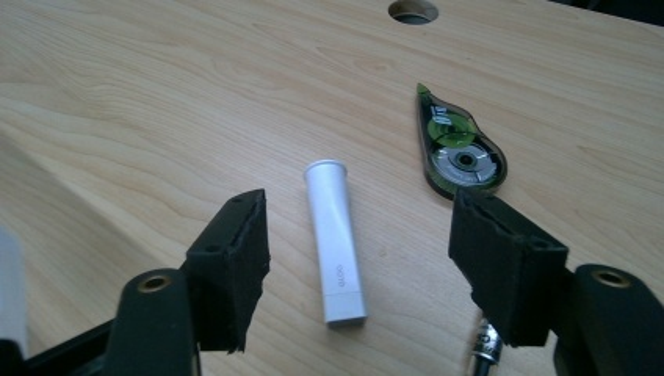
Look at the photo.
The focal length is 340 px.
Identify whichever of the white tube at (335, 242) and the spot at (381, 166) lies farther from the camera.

Probably the spot at (381, 166).

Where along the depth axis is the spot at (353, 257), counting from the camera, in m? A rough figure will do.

Roughly 0.17 meters.

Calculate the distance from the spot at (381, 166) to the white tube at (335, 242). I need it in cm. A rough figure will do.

About 7 centimeters.

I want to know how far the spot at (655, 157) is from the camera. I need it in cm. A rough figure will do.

That's 23 centimeters.

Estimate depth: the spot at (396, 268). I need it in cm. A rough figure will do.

Looks like 19 centimeters.

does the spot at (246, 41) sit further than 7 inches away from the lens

yes

